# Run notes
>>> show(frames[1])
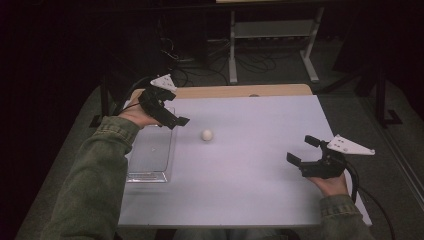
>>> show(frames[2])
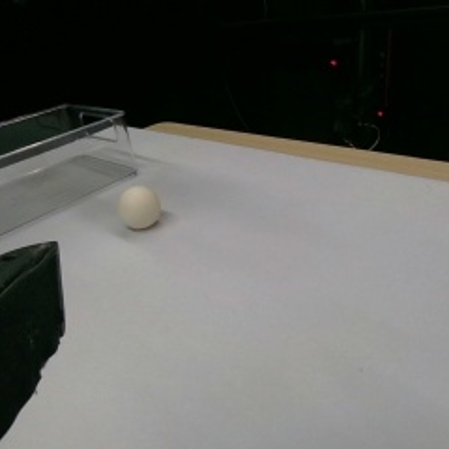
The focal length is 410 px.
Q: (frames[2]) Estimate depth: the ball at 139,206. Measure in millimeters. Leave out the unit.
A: 365
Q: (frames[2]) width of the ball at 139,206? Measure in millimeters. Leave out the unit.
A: 37
